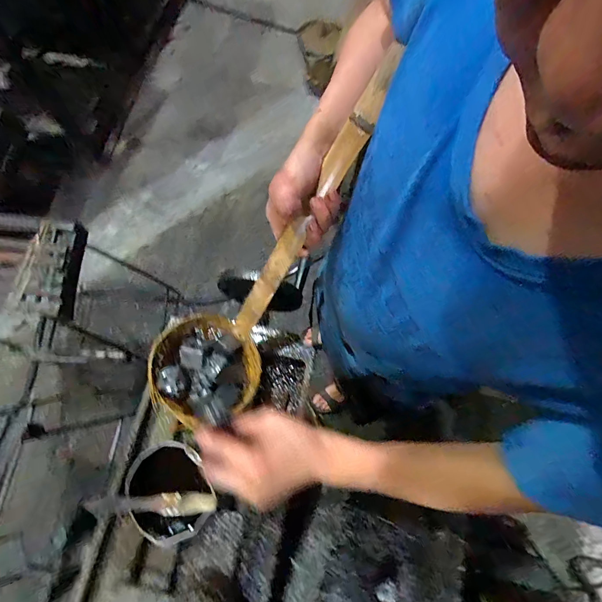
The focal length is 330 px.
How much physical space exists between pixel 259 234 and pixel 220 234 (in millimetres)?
187

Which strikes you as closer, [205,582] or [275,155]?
[205,582]

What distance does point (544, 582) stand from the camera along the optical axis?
1.721ft

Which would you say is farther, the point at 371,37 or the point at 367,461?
the point at 371,37

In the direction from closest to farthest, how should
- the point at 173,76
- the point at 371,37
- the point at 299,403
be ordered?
1. the point at 371,37
2. the point at 299,403
3. the point at 173,76

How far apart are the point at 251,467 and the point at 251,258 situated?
1.355 m

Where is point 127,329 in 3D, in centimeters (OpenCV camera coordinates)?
(-74.3, 12.2, 141.0)

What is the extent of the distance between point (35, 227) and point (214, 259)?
752 mm

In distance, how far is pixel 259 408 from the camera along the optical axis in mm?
346

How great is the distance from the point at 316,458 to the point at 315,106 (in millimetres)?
2016

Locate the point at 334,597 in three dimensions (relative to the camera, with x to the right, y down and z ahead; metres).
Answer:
(0.055, 0.499, 0.550)

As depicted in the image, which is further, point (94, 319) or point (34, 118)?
point (34, 118)

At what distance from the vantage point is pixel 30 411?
3.530 feet

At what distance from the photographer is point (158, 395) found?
40.6cm

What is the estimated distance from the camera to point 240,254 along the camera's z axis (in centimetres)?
158.3

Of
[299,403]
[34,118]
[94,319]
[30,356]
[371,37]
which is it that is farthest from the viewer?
[34,118]

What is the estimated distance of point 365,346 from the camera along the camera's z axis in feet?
1.518

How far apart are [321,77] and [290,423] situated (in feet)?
6.536

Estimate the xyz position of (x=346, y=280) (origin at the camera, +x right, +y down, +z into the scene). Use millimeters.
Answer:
(54, -24, 395)

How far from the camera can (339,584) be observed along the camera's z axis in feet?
1.825

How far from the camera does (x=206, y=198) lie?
175.7cm

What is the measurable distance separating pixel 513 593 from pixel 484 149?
0.681 m

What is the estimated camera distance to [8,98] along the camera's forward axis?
1.341m
